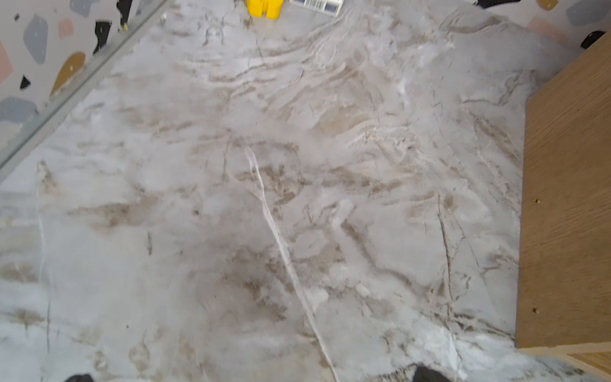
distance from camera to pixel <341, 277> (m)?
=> 0.262
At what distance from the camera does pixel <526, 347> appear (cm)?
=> 26.5
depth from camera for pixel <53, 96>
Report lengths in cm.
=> 31.8
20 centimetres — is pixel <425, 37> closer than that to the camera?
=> no
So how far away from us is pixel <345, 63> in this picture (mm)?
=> 366
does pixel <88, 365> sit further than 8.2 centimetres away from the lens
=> yes
